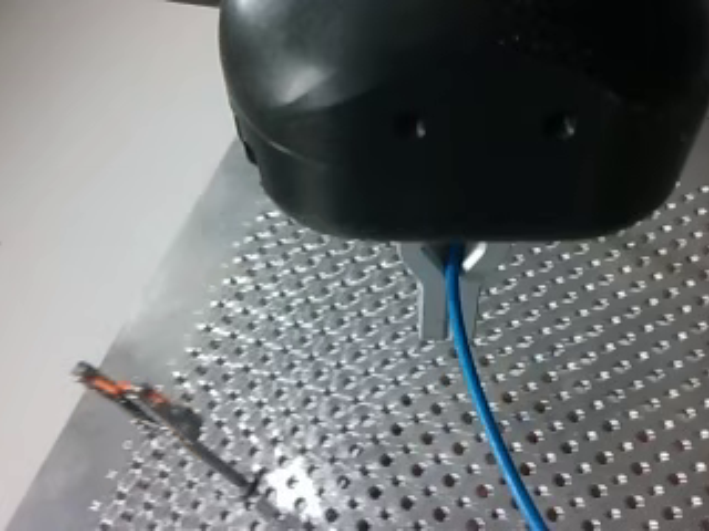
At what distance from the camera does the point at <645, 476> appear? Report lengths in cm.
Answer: 37.1 cm
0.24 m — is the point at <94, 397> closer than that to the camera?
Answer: no
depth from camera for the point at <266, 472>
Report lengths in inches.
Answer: 16.2 in
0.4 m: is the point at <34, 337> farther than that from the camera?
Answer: yes
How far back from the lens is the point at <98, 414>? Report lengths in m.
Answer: 0.453 m
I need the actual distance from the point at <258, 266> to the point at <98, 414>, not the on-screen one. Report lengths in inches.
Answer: 5.7 in
